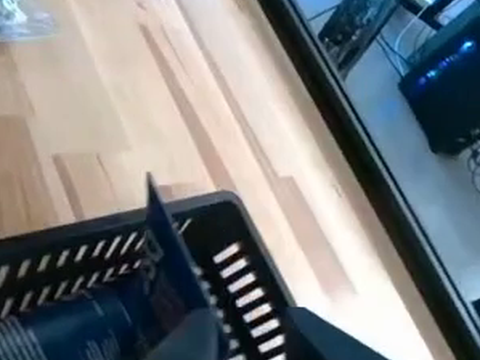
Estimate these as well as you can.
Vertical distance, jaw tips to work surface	11.4 cm
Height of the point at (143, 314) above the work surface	3.0 cm
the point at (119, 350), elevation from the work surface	2.5 cm
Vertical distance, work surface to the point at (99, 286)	2.6 cm
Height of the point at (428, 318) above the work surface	0.0 cm
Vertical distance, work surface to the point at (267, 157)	0.0 cm
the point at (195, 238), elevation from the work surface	4.0 cm
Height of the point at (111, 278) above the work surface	2.6 cm
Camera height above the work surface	19.3 cm
